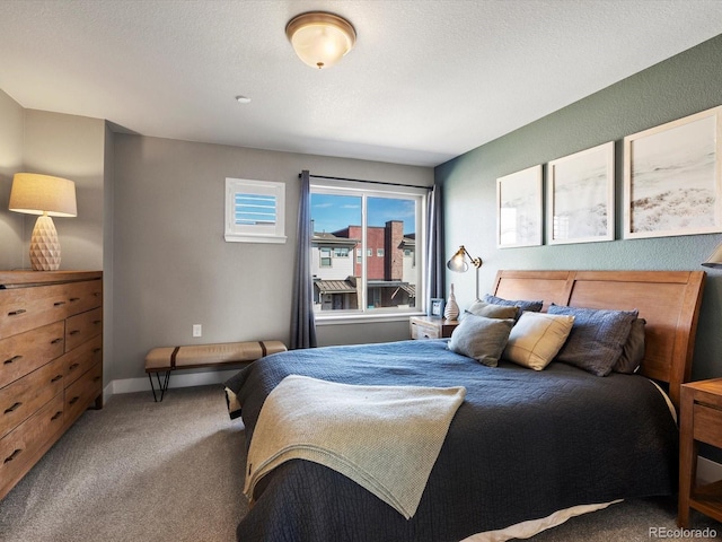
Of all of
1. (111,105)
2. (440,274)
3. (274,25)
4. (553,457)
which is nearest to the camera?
(553,457)

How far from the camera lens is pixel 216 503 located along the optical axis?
189 cm

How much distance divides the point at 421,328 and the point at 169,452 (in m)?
2.48

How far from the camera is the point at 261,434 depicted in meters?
1.57

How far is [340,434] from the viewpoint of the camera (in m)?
1.34

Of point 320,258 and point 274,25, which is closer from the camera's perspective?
point 274,25

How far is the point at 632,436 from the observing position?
1.76 meters

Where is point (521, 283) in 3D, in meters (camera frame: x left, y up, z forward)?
(-1.41, -0.11, 3.20)

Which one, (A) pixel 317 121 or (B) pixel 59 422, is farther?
(A) pixel 317 121

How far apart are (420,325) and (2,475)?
322 centimetres

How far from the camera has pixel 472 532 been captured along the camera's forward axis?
140 centimetres

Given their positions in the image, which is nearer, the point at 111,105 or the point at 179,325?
the point at 111,105

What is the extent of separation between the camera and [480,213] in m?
3.88

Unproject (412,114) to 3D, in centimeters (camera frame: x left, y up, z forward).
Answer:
(-43, 131, 305)

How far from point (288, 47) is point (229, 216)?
6.71 ft

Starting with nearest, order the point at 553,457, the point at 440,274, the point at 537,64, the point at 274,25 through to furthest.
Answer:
the point at 553,457 → the point at 274,25 → the point at 537,64 → the point at 440,274

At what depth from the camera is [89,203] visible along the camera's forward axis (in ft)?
10.3

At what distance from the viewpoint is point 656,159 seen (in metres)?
2.29

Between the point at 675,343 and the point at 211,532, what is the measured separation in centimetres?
263

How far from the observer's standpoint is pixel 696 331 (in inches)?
82.0

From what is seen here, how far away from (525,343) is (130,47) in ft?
9.78

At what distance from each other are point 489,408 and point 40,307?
2.53 meters

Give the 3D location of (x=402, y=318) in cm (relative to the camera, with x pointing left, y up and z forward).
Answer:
(-51, -60, 453)
